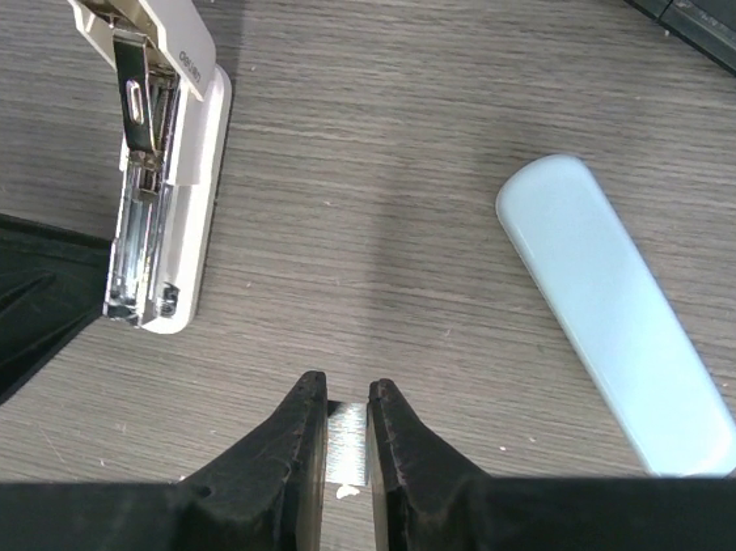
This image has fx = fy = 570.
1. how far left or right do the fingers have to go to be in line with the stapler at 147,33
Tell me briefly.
About 5.8 cm to the left.
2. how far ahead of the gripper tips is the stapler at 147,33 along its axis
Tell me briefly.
Roughly 8.6 cm.
